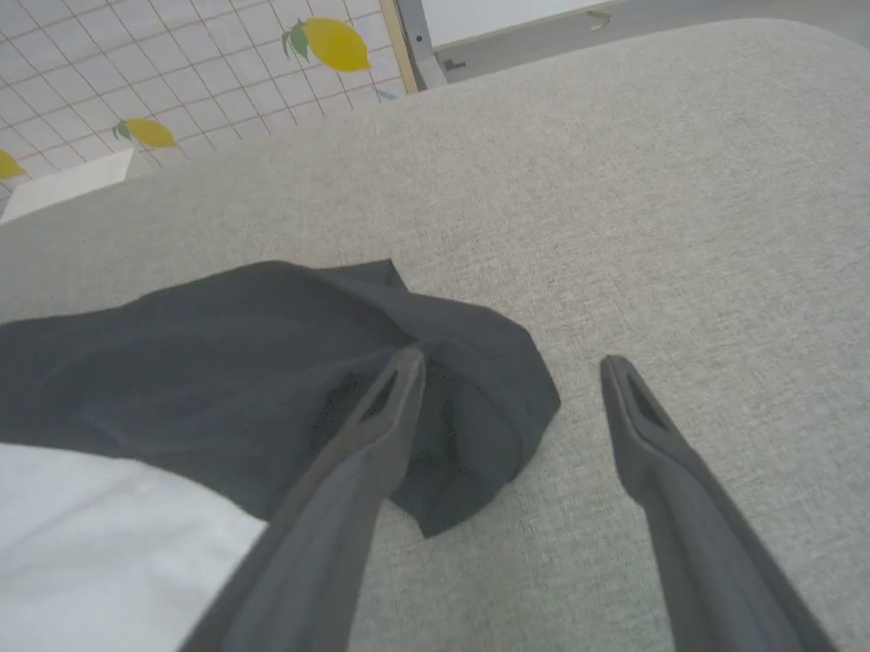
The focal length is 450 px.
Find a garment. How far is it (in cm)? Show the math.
Location: (203, 381)
Edge pixels: (226, 496), (249, 266)
Span in the image = √((249 - 226)² + (496 - 266)²) = 231 px
Physical span ≈ 10.0 cm
Distance from the camera = focal length · physical span / span in the image = 450 · 10.0 / 231 = 19.5 cm
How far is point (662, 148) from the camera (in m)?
0.231
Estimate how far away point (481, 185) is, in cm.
22.8
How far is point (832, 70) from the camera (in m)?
0.263
